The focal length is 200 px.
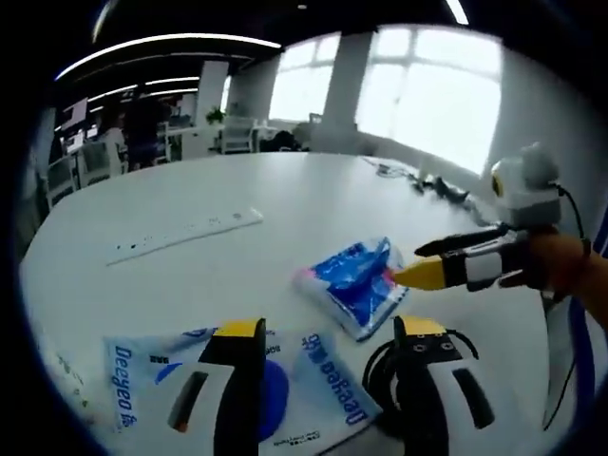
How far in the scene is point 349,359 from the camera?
159 millimetres

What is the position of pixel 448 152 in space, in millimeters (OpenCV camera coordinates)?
(1307, -855, 1697)

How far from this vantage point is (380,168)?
1.00 metres

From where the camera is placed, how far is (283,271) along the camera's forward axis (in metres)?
0.25

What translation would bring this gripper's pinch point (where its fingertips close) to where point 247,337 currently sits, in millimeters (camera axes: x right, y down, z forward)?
(-35, 0, -40)

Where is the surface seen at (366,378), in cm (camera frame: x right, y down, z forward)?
(3.7, 12.5, 14.0)

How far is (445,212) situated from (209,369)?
2.406ft

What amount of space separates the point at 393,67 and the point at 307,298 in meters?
2.75

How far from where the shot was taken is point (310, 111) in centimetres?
292.4

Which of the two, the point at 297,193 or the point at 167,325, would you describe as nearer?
the point at 167,325

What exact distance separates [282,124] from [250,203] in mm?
3582

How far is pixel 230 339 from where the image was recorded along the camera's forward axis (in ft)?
0.27

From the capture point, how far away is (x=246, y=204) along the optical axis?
383mm

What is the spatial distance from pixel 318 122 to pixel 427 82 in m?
1.58

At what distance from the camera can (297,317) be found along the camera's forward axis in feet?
0.63

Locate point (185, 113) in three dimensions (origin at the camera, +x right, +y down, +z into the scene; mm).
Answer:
(-3557, -3104, 3585)

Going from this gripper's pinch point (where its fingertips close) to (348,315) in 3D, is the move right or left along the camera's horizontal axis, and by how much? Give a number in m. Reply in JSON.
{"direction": "right", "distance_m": 0.025}

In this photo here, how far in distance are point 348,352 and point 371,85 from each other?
9.232 feet

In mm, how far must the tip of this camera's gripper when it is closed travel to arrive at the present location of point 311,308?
86

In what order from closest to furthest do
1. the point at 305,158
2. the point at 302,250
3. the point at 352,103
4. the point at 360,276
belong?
the point at 360,276
the point at 302,250
the point at 305,158
the point at 352,103

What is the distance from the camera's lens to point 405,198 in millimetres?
625

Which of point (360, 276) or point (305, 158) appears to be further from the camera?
point (305, 158)

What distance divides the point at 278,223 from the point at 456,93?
2321mm

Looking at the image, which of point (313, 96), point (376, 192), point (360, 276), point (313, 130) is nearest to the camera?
point (360, 276)

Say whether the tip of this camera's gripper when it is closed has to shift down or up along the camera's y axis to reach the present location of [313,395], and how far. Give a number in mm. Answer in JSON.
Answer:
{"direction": "down", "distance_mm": 73}

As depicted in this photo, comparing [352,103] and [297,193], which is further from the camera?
[352,103]

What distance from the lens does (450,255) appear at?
131 mm
